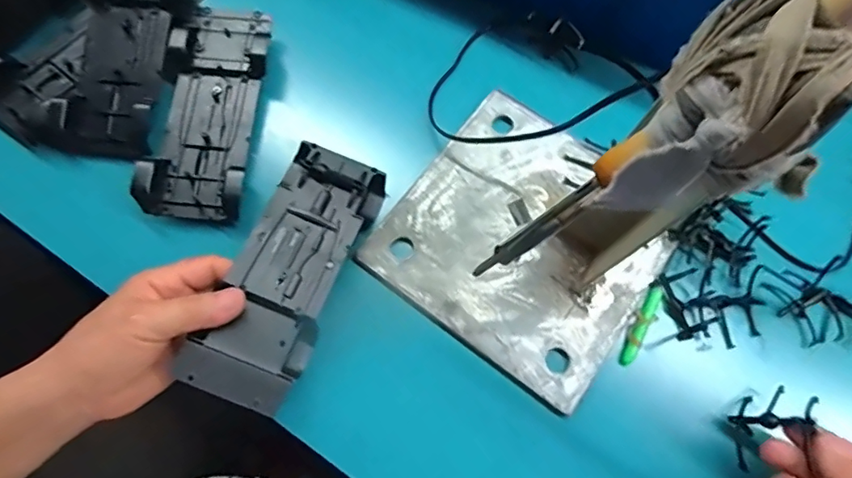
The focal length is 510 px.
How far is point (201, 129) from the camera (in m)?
0.402
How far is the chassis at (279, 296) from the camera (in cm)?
36.8
